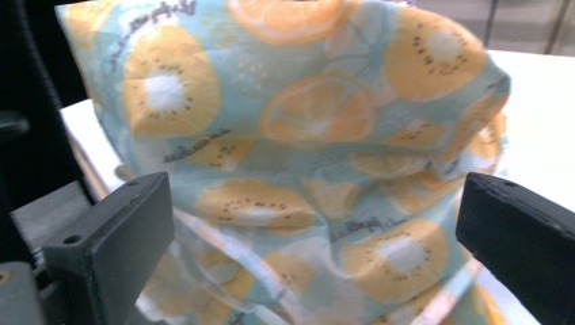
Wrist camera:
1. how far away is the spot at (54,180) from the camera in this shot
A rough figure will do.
Looking through the camera, the spot at (54,180) is about 133cm away.
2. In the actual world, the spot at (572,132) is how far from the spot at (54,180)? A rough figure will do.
The spot at (572,132) and the spot at (54,180) are 170cm apart.
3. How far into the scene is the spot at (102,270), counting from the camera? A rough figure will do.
The distance between the lens and the spot at (102,270) is 6cm.
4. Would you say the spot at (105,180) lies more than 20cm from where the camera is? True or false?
True.
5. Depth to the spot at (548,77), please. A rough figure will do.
The spot at (548,77) is at a depth of 35cm.
